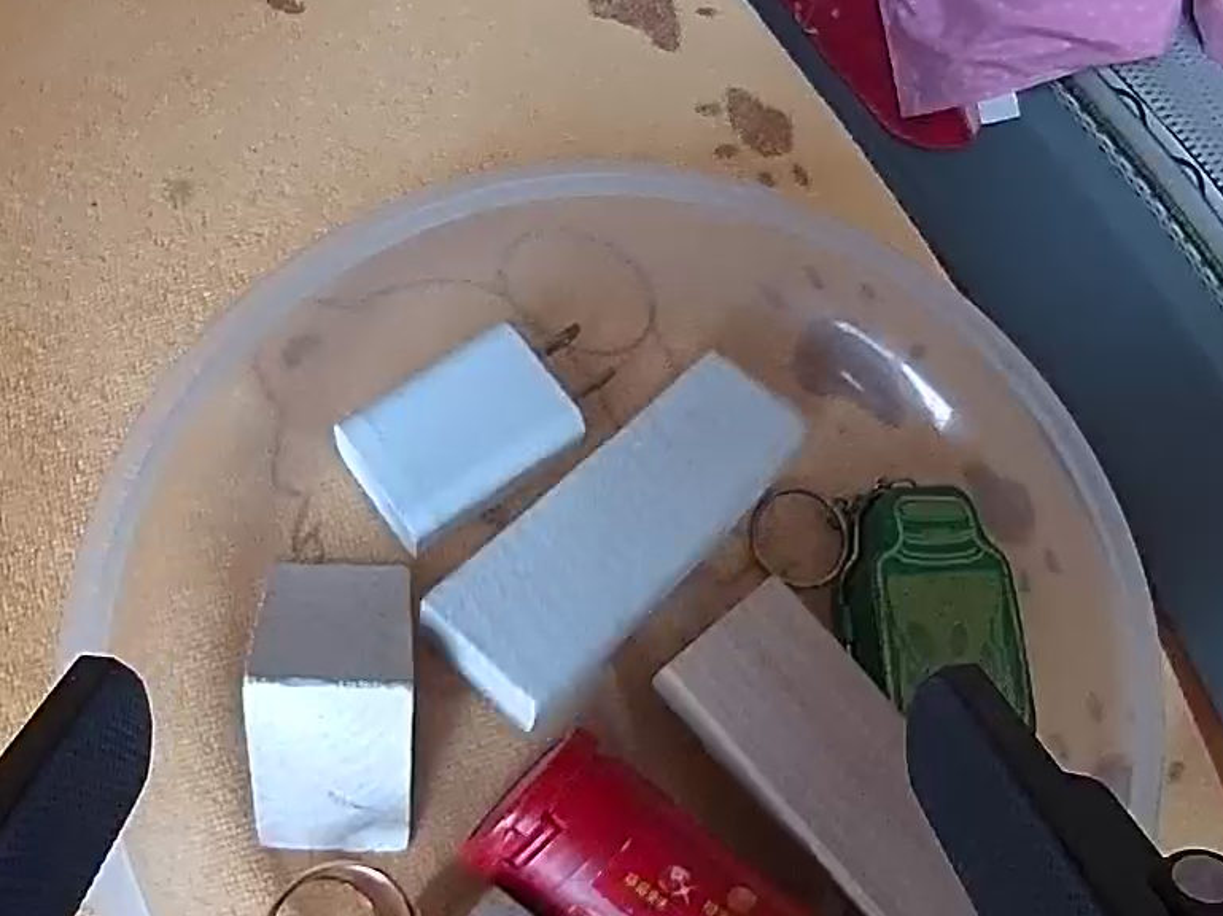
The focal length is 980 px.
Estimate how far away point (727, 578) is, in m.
0.213
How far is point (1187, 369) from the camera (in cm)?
88.0
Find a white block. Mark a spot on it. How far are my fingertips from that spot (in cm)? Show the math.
Where the fingertips would meet: at (522, 647), depth ≈ 13.1 cm
White block: at (611, 533), depth ≈ 19.4 cm
Ahead = object depth - fingertip depth = 19.4 - 13.1 = 6.3 cm
Right of the fingertips ≈ 1.8 cm
Down from the fingertips ≈ -0.7 cm
Total distance = sqrt(ahead^2 + right^2 + down^2) = sqrt(6.3^2 + 1.8^2 + (-0.7)^2) = 6.6 cm
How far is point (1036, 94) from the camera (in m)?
0.948
